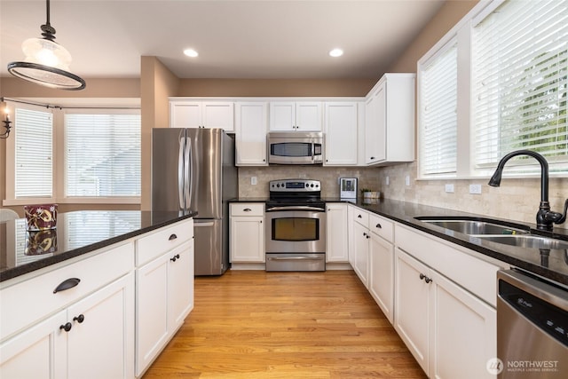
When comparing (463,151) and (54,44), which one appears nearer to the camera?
(54,44)

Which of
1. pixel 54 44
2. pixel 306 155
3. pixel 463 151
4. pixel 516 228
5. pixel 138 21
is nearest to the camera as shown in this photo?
pixel 516 228

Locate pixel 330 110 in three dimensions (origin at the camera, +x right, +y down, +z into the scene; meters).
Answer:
(0.68, -1.15, 3.63)

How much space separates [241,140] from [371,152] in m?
1.80

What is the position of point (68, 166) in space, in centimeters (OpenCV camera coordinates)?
(-362, -39, 421)

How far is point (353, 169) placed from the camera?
392cm

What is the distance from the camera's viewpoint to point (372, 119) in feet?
10.5

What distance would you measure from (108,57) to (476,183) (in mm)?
4275

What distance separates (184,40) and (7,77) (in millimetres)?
3238

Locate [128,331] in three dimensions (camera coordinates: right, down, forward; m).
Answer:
(-0.76, 0.69, 1.22)

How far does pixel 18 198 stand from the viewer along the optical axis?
12.7 feet

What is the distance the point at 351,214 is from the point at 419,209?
1081 mm

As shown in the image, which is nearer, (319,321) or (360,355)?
(360,355)

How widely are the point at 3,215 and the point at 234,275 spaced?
2202mm

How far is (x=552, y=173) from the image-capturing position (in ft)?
4.18

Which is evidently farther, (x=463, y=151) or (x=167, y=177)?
(x=167, y=177)

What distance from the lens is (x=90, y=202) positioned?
13.8ft

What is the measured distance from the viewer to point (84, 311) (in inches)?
37.8

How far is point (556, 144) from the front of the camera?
4.17 ft

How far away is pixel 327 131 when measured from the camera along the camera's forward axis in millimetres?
3643

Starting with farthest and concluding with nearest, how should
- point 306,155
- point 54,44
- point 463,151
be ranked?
point 306,155
point 463,151
point 54,44

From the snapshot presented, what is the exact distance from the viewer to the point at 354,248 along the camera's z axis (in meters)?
3.07

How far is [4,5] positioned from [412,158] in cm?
418
